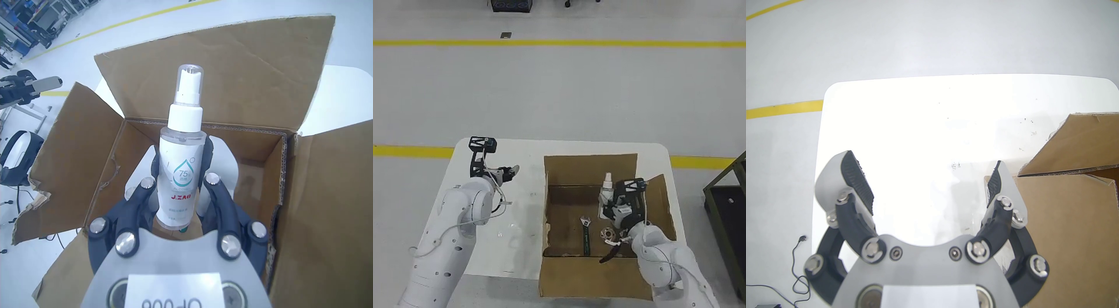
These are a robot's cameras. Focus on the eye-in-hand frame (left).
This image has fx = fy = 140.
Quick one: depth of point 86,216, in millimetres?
246 millimetres
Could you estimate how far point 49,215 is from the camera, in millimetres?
192 millimetres
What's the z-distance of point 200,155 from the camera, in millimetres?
115 millimetres
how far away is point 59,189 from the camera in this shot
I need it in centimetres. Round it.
20 centimetres
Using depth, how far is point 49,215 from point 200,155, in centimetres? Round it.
24 centimetres
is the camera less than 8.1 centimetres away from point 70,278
no
